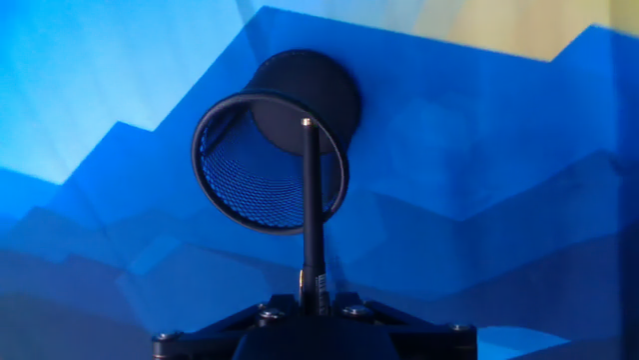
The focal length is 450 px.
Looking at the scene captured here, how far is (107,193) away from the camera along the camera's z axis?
418 mm

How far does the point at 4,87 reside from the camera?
0.389 metres

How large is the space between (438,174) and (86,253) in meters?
0.361

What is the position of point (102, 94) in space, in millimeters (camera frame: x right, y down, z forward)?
(-179, -66, 369)

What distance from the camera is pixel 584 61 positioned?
10.93 inches

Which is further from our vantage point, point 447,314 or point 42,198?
point 42,198

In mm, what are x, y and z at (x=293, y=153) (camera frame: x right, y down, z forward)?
(-22, -17, 340)

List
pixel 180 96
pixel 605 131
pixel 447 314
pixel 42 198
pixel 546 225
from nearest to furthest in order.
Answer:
pixel 605 131 < pixel 546 225 < pixel 180 96 < pixel 447 314 < pixel 42 198

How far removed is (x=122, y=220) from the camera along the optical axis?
42.9 cm

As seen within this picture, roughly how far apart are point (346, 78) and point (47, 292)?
0.431 meters

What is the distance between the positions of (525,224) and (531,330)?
103 millimetres

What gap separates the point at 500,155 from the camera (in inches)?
12.40

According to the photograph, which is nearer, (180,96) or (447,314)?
(180,96)

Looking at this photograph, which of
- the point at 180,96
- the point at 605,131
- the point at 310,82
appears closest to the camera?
the point at 310,82

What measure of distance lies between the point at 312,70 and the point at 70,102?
0.226m

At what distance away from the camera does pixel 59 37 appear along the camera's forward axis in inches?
13.97

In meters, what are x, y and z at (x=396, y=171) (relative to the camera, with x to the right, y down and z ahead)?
(0.056, -0.003, 0.339)

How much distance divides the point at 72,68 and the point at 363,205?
0.849ft

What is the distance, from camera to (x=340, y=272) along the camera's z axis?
0.395 meters

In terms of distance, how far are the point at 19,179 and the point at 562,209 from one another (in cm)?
47.6

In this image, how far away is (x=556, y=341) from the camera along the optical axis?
372 millimetres

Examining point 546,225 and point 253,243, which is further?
point 253,243

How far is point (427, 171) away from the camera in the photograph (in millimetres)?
333
